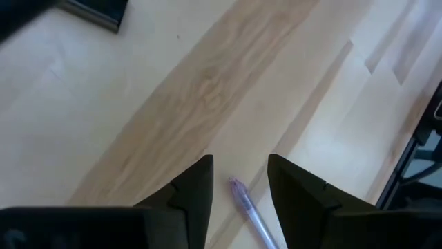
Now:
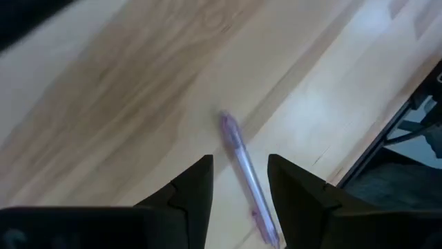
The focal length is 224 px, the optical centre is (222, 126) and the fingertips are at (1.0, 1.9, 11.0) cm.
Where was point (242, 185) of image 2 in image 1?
[257, 241]
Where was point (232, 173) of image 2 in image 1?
[247, 233]
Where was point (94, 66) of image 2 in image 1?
[120, 154]
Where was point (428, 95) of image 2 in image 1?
[432, 129]
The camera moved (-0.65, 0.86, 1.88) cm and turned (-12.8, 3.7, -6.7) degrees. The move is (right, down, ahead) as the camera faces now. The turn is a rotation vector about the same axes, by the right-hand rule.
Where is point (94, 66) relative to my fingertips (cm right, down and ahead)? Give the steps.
In image 1: (120, 154)
Lens distortion: small
Without the rotation = (120, 154) rotated by (12.8, -3.7, 6.7) degrees = (102, 91)
Shift in y = 91 - 66 = 25 px
Pixels from centre = 91 - 126 = -35 px
Depth = (focal length × move down - pixels from centre × move ahead) / shift = (224 × 0.86 - (-35) × 1.88) / 25 = (192.64 - (-65.8)) / 25 = 258.44 / 25 = 10.3 cm
Right of the camera = (x - centre x) × depth / focal length = (94 - 222) × 10.3 / 224 = -5.9 cm
Down from the camera = (y - centre y) × depth / focal length = (66 - 126) × 10.3 / 224 = -2.8 cm
From the fingertips = (right, down, depth) - fingertips = (-5.9, -2.8, 10.3) - (1.0, 1.9, 11.0) = (-6.9, -4.7, -0.7) cm
Between the fingers? no
